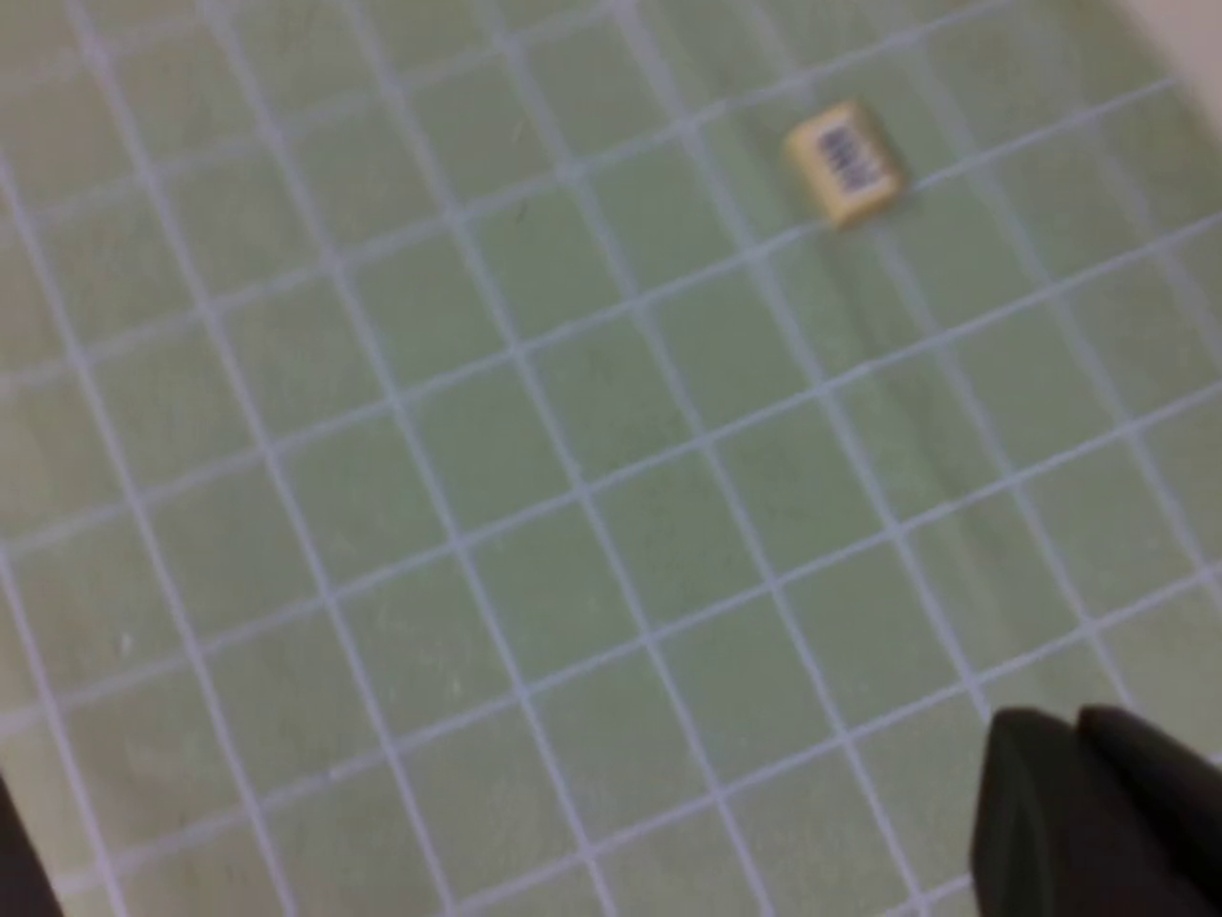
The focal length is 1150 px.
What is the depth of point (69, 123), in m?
0.361
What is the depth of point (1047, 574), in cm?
35.3
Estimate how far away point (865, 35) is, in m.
0.384
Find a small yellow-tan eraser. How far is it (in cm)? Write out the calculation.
Pixel: (842, 165)
Opposite edges: (818, 113), (873, 209)
Span in pixels = √((873 − 818)² + (209 − 113)²) = 111 px
Actual span ≈ 3.6 cm
Depth = focal length × actual span ÷ span in pixels = 1150 × 3.6 ÷ 111 = 37.3 cm
